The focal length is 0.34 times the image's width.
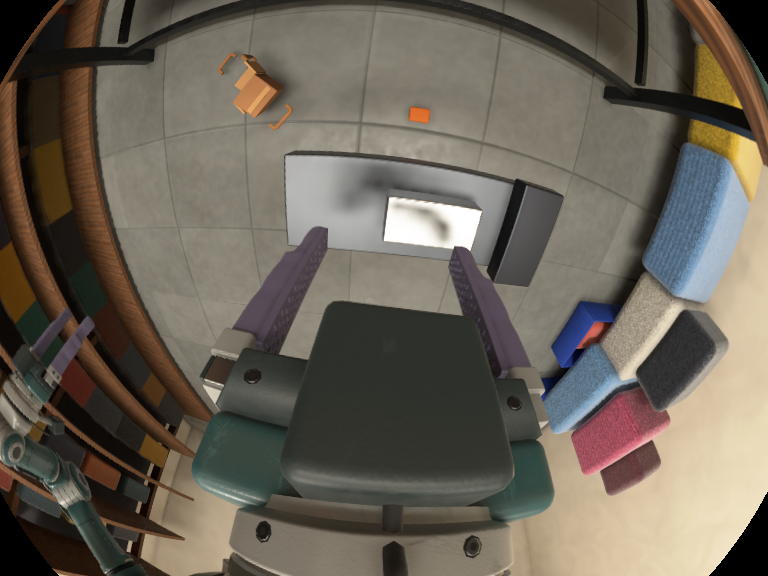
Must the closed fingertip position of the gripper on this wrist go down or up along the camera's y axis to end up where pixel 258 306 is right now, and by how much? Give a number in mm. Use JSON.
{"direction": "down", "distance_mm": 33}

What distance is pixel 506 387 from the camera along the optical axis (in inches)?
2.48

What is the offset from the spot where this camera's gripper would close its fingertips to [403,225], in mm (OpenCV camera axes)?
(10, -18, 16)

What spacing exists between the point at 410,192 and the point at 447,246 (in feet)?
0.16

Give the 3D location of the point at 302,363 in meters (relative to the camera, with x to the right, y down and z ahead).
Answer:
(-0.021, 0.019, 0.062)

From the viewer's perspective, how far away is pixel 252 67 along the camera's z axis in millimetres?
579

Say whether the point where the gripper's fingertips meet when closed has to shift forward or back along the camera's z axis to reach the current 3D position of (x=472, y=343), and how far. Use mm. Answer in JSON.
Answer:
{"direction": "back", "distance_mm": 121}

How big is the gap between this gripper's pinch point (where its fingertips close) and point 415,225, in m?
0.03

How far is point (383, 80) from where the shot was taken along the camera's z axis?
2.547 feet

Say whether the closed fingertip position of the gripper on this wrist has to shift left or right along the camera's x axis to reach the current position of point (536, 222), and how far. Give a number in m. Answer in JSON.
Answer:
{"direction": "right", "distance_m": 0.117}

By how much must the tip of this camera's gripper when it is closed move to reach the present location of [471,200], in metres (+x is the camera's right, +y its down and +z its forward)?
(0.065, -0.043, 0.025)

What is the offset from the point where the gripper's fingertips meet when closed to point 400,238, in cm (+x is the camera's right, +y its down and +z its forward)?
(0.8, -1.0, 2.2)

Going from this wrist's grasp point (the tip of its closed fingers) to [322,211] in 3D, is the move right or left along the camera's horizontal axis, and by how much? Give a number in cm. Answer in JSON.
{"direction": "left", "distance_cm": 5.3}

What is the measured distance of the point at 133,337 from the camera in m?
1.58

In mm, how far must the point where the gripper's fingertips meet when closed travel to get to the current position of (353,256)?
1090

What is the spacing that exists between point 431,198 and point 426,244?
34 millimetres

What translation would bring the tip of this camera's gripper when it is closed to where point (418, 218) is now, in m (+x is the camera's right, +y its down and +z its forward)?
(0.020, -0.023, 0.012)

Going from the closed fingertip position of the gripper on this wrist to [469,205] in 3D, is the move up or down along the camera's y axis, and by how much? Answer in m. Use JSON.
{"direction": "up", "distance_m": 0.034}

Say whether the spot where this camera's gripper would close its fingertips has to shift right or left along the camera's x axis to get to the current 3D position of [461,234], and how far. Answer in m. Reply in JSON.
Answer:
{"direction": "right", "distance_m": 0.053}

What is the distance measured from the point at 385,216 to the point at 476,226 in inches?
2.65
